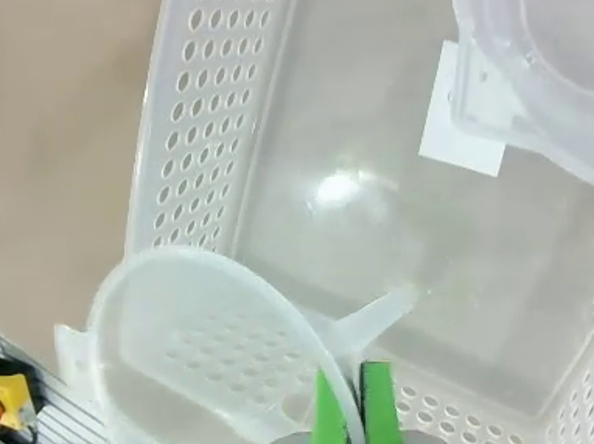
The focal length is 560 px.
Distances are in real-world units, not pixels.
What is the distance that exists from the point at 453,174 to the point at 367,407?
14.3cm

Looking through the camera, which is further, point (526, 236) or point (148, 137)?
point (526, 236)

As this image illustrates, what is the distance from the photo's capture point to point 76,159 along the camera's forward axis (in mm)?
329

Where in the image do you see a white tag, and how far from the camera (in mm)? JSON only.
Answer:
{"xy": [443, 137], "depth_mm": 238}

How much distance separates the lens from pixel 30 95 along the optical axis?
1.082 feet

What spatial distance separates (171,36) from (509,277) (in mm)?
177

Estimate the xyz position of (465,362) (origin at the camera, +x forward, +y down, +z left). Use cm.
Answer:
(26.8, 7.0, -8.4)

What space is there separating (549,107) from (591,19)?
0.042m

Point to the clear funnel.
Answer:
[206, 343]

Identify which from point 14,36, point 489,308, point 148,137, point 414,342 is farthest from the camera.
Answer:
point 14,36

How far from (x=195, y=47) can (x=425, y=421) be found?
7.84 inches

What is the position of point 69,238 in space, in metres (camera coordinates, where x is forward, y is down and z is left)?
(0.355, 0.009, 0.151)

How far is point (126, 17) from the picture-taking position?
283 millimetres

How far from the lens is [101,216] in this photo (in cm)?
33.6

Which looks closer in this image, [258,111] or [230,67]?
[230,67]

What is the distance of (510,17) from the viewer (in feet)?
0.688

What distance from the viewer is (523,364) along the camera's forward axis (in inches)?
10.04

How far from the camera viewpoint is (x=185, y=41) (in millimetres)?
196

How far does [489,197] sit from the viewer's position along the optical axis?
0.781ft
